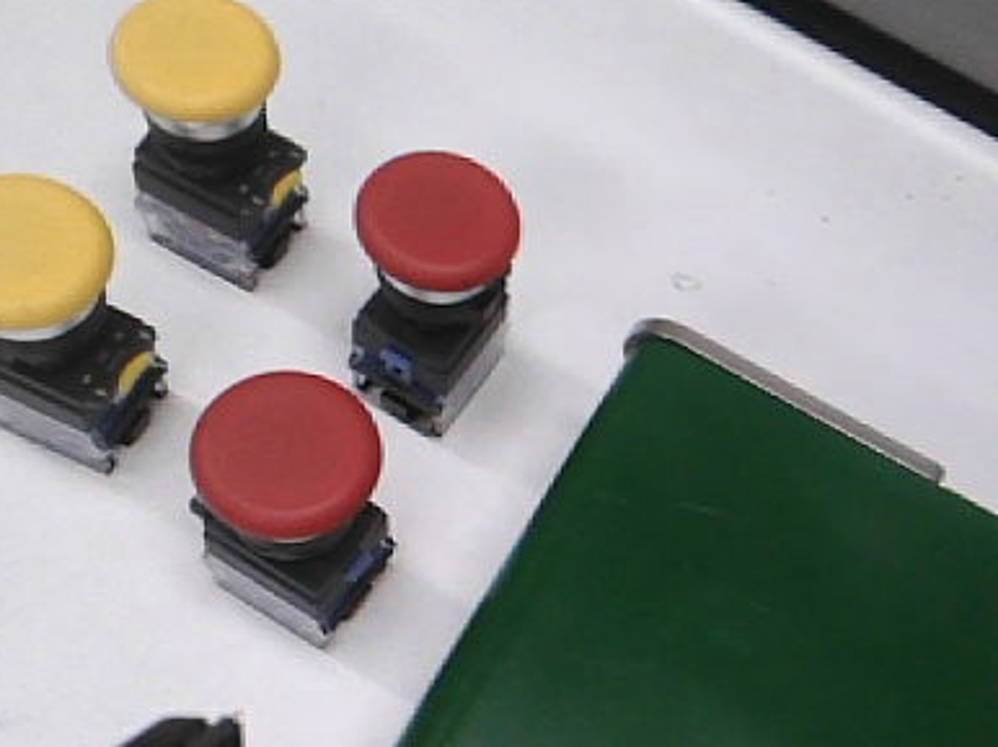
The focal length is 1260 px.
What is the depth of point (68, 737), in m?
0.298
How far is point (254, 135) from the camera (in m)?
0.318
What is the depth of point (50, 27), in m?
0.382
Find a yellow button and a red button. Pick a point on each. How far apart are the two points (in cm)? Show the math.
Yellow button: pixel (14, 252), depth ≈ 26.7 cm
Red button: pixel (285, 445), depth ≈ 26.2 cm
Offset across the image ≈ 7.1 cm
Depth offset = 26.7 − 26.2 = 0.5 cm
Total distance = √(offset across the image² + depth offset²) = √(7.1² + 0.5²) = 7.1 cm
